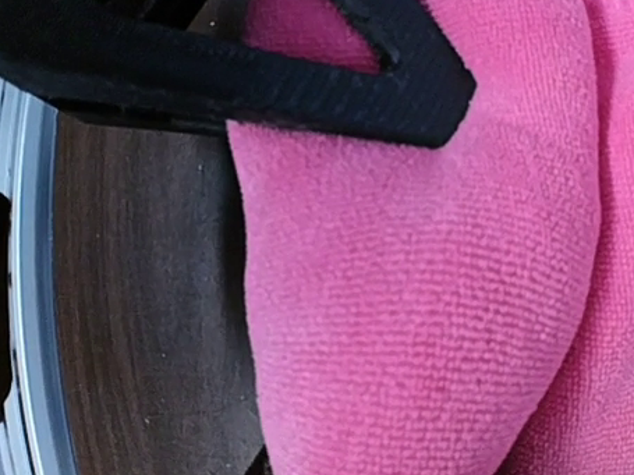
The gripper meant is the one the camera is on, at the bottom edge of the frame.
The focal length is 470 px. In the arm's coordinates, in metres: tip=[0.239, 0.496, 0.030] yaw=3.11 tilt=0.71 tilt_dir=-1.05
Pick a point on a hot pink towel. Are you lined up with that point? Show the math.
Hot pink towel: pixel (545, 302)
Going straight down, the gripper lands at: (383, 438)
Offset right in the image ≈ 0.038 m
Offset up in the image ≈ 0.034 m
Image right, in the arm's axes = (cos(yaw), sin(yaw)) = (cos(3.11), sin(3.11)) = (-1.000, 0.032)
Image up, in the arm's axes = (-sin(yaw), cos(yaw)) = (-0.032, -1.000)
Move = offset right · image right + offset up · image up = 0.038 · (-1.000, 0.032) + 0.034 · (-0.032, -1.000) = (-0.039, -0.033) m
Goal = tip + move = (0.239, 0.496) + (-0.039, -0.033) = (0.200, 0.463) m
Distance to move = √((-0.039)² + (-0.033)²) = 0.051 m
Lined up (within 0.02 m)? 0.051 ≥ 0.02, so no
